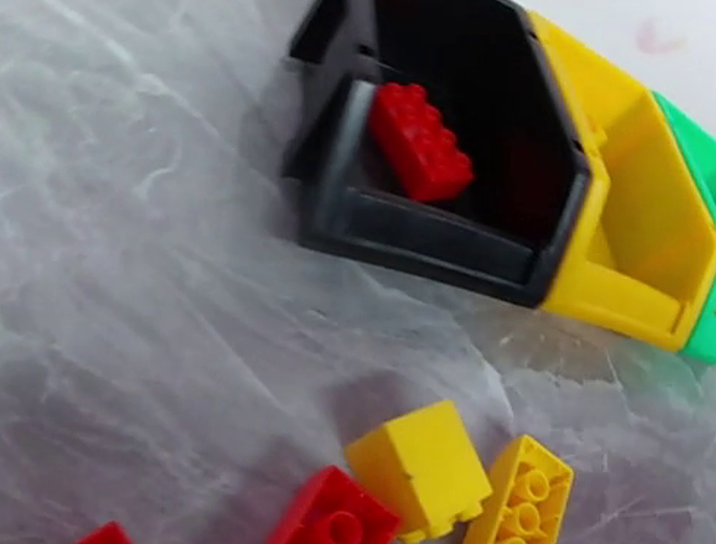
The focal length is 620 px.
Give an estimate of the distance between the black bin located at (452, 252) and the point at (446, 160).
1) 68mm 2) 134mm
1)
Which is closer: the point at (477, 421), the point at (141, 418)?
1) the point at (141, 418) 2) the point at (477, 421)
1)
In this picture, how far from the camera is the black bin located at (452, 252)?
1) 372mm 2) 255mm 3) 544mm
2)
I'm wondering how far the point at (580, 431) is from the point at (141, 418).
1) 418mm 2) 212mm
2)
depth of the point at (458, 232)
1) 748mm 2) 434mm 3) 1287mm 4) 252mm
4)
